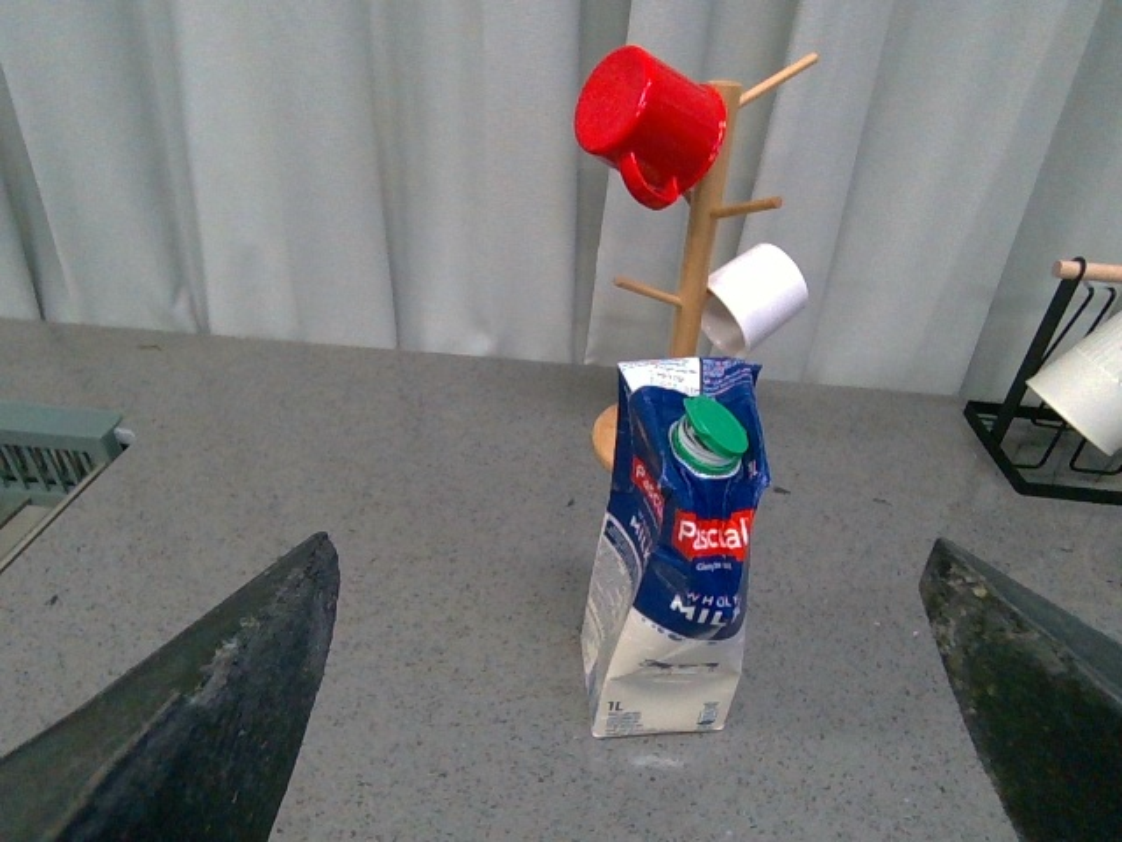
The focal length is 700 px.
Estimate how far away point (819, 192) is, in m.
0.607
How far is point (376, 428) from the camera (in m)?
0.611
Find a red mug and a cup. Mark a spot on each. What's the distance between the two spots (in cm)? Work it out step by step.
Red mug: pixel (653, 121), depth ≈ 40.7 cm
Cup: pixel (758, 290), depth ≈ 52.2 cm
Offset in the image plane ≈ 12.0 cm
Depth offset = 52.2 − 40.7 = 11.5 cm
Distance = √(offset in the image plane² + depth offset²) = √(12.0² + 11.5²) = 16.6 cm
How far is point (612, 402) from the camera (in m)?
0.670
